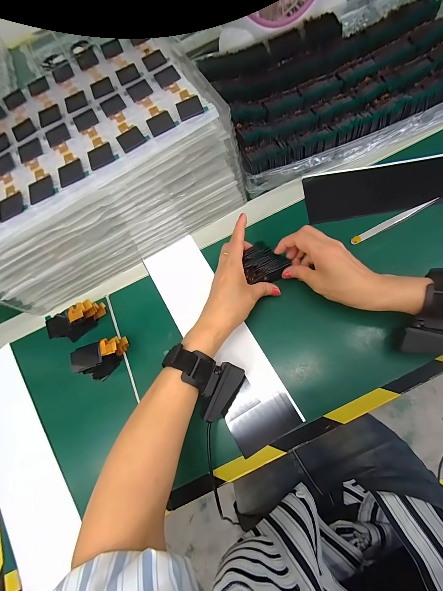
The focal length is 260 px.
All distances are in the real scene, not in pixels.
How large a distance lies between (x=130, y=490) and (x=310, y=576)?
0.158m

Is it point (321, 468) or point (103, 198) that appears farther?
point (321, 468)

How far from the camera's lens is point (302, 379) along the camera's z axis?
0.304 m

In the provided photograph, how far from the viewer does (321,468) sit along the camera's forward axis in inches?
15.42

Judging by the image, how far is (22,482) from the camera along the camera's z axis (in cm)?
36.3

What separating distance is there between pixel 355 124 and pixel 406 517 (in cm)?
48.5

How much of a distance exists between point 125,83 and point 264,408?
0.449 meters

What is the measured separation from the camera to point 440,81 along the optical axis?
368 mm

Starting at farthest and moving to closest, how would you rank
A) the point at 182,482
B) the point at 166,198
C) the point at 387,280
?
the point at 166,198 > the point at 182,482 > the point at 387,280

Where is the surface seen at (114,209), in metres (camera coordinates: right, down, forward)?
(-0.126, -0.101, 0.339)

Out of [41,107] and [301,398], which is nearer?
[301,398]

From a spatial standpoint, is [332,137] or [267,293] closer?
[267,293]

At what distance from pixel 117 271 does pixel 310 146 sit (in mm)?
347

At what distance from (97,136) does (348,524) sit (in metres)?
0.568

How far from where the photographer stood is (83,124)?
351 millimetres

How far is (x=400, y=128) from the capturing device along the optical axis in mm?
378

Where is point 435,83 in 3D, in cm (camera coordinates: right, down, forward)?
(32.5, -31.5, 36.9)

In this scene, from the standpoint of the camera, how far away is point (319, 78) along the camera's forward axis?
0.453m

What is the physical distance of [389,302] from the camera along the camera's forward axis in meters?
0.264

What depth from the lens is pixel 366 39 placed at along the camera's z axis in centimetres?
44.8

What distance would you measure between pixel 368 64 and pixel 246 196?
30.8 centimetres

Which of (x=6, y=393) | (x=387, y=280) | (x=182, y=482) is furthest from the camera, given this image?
(x=6, y=393)

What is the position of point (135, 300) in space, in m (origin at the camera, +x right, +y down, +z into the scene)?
(-0.123, 0.011, 0.402)
